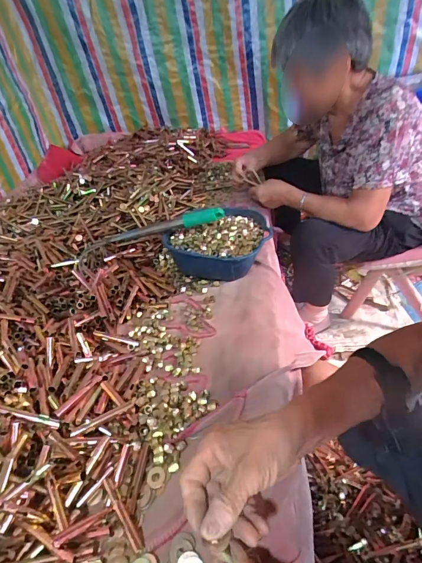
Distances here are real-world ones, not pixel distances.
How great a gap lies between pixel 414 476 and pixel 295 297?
56.3 cm

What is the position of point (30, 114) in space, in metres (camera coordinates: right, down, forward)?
(-0.761, -0.704, 1.473)

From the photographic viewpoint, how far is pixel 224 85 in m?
1.619

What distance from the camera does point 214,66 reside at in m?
1.535

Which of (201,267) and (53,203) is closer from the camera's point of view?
(201,267)

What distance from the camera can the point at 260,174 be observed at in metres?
1.235

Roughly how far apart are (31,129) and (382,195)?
142.2 cm

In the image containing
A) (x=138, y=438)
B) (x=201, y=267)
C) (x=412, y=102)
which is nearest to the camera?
(x=138, y=438)

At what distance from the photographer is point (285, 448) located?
31.8cm

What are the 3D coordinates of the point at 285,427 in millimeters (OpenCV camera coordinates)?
(70, 137, 326)

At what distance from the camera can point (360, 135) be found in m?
0.865

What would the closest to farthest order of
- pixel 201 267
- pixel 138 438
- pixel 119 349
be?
pixel 138 438, pixel 119 349, pixel 201 267

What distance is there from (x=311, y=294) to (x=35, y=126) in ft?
4.472

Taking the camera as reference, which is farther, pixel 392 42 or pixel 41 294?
pixel 392 42

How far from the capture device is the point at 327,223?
0.925 metres

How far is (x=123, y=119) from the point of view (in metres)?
1.676

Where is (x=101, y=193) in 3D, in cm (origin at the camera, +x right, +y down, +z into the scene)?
(-37.5, -30.0, 119.4)

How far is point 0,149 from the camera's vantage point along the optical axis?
132.5 centimetres

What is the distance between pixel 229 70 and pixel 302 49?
73.0 centimetres

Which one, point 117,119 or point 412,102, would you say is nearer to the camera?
point 412,102

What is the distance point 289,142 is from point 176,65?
2.324ft

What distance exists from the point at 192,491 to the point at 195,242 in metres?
0.494

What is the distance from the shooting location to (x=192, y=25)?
1.509 metres
